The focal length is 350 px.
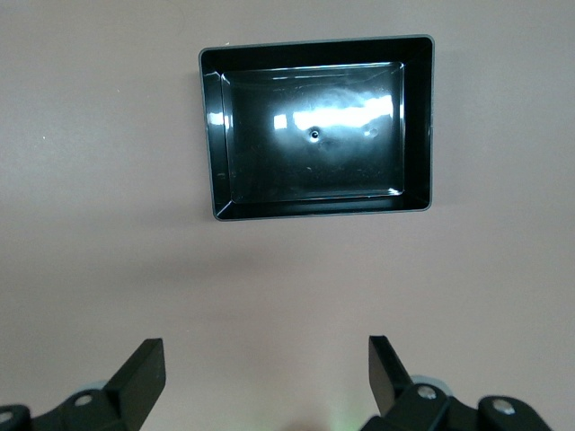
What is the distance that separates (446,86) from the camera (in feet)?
1.873

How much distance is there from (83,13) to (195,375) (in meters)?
0.667

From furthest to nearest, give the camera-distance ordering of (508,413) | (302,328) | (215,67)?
1. (302,328)
2. (215,67)
3. (508,413)

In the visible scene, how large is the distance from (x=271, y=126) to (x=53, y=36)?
1.249ft

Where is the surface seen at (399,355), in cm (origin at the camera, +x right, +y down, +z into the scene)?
(21.1, 26.6, 66.5)

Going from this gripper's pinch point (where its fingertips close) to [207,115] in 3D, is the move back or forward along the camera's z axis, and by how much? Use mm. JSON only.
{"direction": "forward", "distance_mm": 352}

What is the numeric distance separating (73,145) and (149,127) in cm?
13.7

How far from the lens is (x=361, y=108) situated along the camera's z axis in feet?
1.903

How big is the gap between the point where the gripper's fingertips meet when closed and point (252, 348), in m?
0.541

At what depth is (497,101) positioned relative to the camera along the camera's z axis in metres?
0.573

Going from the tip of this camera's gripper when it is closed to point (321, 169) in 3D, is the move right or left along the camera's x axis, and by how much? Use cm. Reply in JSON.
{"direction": "right", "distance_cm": 6.5}

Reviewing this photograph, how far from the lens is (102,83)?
22.54 inches

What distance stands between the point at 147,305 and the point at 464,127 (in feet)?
2.127

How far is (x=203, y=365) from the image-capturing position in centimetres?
67.4

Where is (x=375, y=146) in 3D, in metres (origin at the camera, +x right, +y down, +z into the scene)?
(0.145, -0.120, 0.592)

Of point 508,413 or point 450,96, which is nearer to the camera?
point 508,413

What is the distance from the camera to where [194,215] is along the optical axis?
0.617m

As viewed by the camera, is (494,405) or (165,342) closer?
(494,405)

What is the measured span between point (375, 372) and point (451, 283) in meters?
0.565

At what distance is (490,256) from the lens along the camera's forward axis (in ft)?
2.048

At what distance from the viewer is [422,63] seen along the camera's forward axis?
50.5 centimetres

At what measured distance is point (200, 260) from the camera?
63.3cm

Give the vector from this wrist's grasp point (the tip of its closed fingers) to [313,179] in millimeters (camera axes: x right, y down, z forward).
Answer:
(51, -125, 439)

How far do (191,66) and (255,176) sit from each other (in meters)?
0.207

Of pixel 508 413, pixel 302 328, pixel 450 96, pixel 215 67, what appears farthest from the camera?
pixel 302 328

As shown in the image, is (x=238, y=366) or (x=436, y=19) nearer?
(x=436, y=19)

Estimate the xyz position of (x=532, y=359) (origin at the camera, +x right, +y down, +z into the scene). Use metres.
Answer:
(0.467, 0.275, 0.663)
